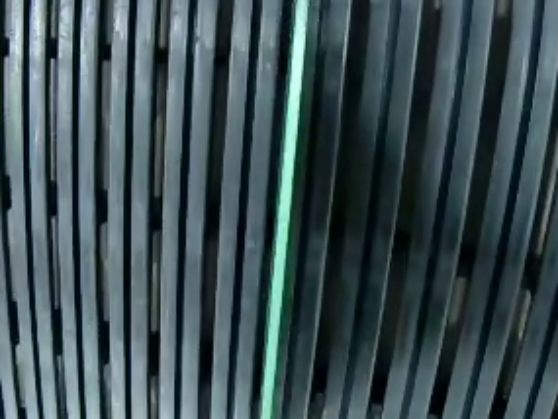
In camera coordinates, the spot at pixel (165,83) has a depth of 0.18 metres.
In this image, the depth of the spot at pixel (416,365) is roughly 0.18 metres.
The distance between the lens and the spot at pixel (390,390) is 0.18 metres.
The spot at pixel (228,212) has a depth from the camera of 0.18 metres.
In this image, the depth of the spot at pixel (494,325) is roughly 0.17 metres.
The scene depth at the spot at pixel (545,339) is 0.17 metres.
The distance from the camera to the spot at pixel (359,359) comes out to 0.18 metres.
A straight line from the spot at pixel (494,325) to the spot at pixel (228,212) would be 0.07 metres long.
